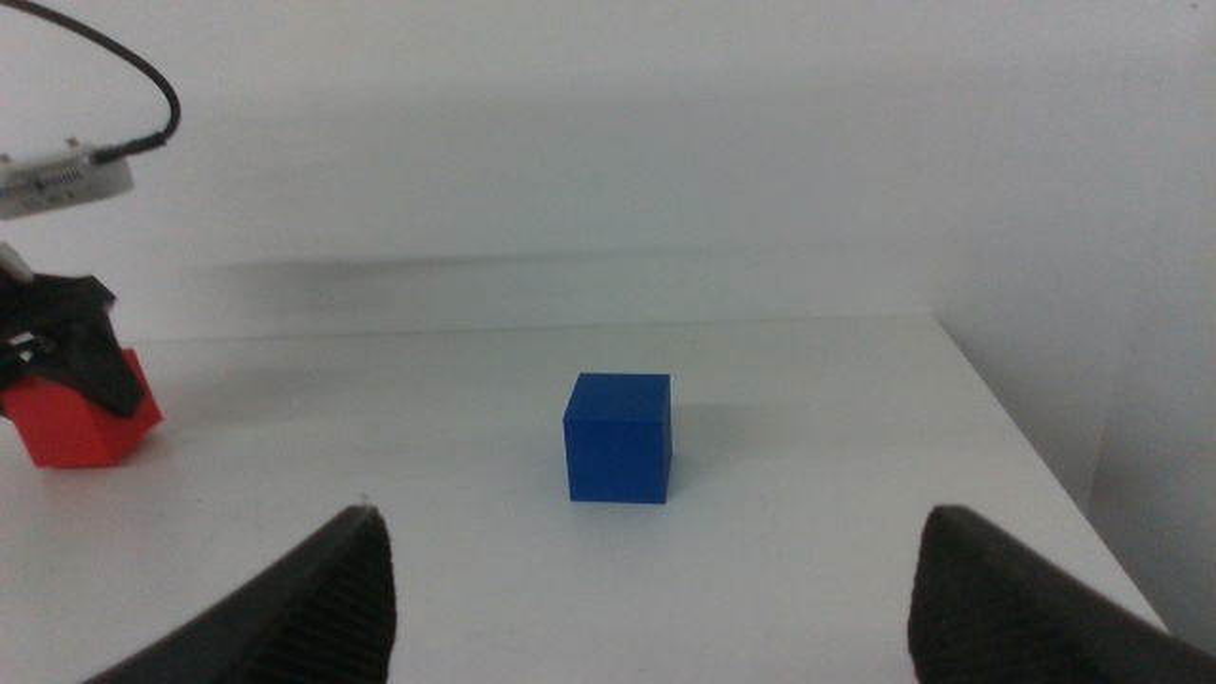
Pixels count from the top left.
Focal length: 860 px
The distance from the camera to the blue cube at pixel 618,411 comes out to 43 centimeters.
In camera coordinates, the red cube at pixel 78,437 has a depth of 49 centimeters.
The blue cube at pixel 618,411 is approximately 5 centimeters in width.
